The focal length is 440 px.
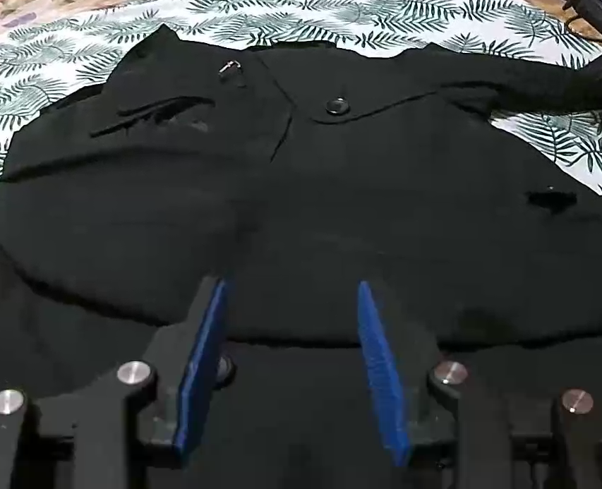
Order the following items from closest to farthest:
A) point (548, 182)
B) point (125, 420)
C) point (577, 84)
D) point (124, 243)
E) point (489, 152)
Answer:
1. point (125, 420)
2. point (124, 243)
3. point (548, 182)
4. point (489, 152)
5. point (577, 84)

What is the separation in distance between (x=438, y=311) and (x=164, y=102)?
1.094ft

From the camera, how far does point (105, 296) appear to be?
237 millimetres

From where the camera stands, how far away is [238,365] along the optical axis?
21.7cm

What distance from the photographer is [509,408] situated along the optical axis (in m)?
0.076

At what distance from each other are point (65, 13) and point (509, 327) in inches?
43.27

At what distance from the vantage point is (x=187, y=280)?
25.1 cm

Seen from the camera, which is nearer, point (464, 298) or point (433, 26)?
point (464, 298)

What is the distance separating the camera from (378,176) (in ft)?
1.098

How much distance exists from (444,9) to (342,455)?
688 mm

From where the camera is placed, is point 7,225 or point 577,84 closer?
point 7,225

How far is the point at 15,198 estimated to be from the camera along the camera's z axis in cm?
29.4

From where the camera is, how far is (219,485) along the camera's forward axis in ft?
0.549

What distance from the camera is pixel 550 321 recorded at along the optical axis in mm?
210

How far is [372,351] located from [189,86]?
41.0cm

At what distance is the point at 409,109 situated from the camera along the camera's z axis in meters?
0.394

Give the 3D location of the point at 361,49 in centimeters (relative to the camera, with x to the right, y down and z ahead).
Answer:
(8.3, -26.0, 53.7)

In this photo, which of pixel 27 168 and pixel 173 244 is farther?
pixel 27 168

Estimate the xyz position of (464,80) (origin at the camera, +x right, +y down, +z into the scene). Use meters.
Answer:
(0.168, -0.162, 0.397)

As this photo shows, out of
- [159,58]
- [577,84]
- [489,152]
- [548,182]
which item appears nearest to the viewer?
[548,182]

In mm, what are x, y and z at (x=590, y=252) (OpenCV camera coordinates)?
(179, 12, 227)

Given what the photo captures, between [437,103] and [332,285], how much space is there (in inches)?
9.61

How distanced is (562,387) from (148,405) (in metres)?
0.203
